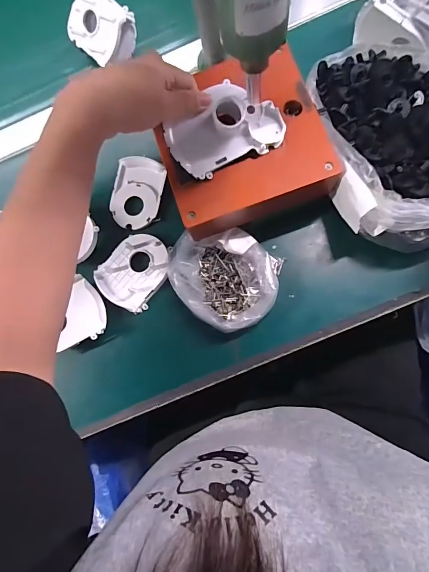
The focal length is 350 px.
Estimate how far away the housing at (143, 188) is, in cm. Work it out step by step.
Edges: (145, 157), (129, 229)
True size ~ 8.4 cm
Size in the image = sqrt((145 - 129)**2 + (229 - 157)**2) = 74 px
Depth = focal length * true size / size in the image = 350 * 8.4 / 74 = 39.7 cm
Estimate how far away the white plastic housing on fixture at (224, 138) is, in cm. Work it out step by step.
Edges: (170, 152), (273, 103)
True size ~ 10.2 cm
Size in the image = sqrt((273 - 170)**2 + (152 - 103)**2) = 114 px
Depth = focal length * true size / size in the image = 350 * 10.2 / 114 = 31.3 cm
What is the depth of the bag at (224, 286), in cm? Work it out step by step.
Edges: (167, 270), (280, 270)
True size ~ 11.9 cm
Size in the image = 280 - 167 = 113 px
Depth = focal length * true size / size in the image = 350 * 11.9 / 113 = 36.9 cm
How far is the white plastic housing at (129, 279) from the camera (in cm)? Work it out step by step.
Edges: (155, 236), (113, 303)
True size ~ 8.7 cm
Size in the image = sqrt((155 - 113)**2 + (303 - 236)**2) = 79 px
Depth = focal length * true size / size in the image = 350 * 8.7 / 79 = 38.5 cm
